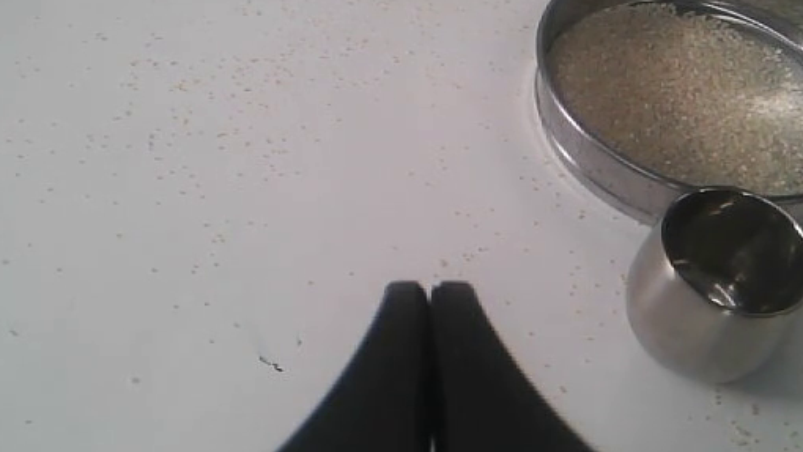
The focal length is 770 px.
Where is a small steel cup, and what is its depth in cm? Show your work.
Pixel: (725, 270)
Edges: (662, 363), (773, 203)
Apparent size = √((773 - 662)² + (363 - 203)²) = 195 px
True size ≈ 9.1 cm
Depth = focal length × true size / apparent size = 770 × 9.1 / 195 = 35.9 cm
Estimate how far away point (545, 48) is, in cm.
48.3
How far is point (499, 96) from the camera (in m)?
0.496
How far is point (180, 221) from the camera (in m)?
0.427
